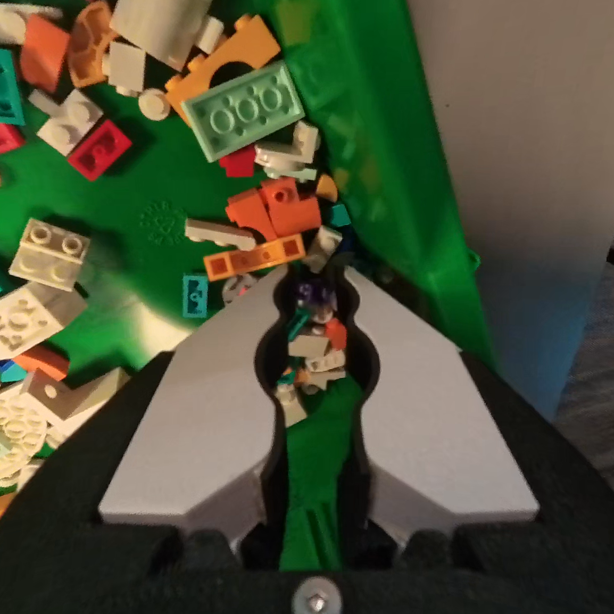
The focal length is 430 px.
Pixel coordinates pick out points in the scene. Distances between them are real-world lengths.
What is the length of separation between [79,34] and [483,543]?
5.40 inches

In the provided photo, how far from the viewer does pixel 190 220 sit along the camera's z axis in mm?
139

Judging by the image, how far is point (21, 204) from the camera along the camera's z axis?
126 millimetres

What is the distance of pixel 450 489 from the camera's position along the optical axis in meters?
0.066

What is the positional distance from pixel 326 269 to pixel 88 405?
9.5cm

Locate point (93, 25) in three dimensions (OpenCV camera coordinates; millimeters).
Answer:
(-51, -69, 108)

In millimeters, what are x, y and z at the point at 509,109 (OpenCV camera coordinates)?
(72, -69, 149)

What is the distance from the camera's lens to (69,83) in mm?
117

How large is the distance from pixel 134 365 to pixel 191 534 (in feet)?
0.360

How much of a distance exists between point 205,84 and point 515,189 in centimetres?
12.1

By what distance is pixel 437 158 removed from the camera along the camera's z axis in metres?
0.098

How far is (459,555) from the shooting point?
6.1cm

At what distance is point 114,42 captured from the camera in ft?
0.351

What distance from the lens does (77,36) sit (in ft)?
0.356
